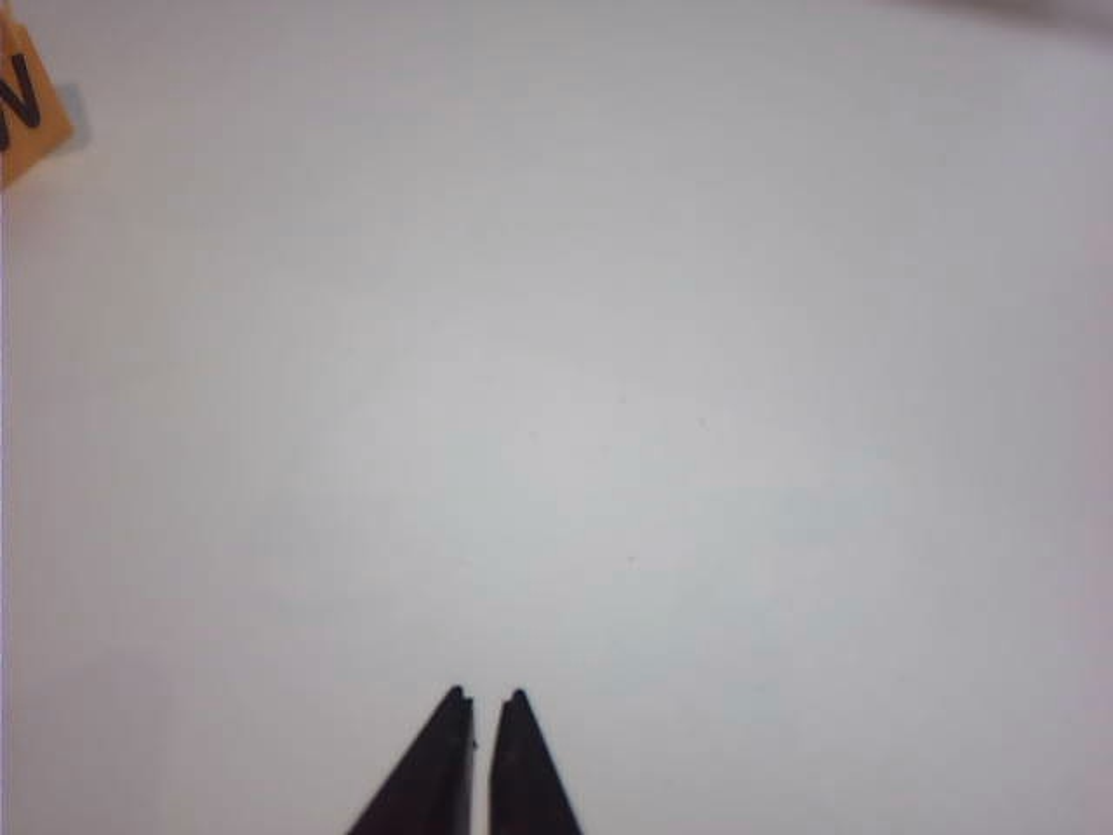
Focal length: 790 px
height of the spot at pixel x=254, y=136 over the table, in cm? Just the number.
0.0

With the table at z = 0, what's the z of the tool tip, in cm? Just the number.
12.1

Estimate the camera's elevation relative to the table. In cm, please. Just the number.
21.9

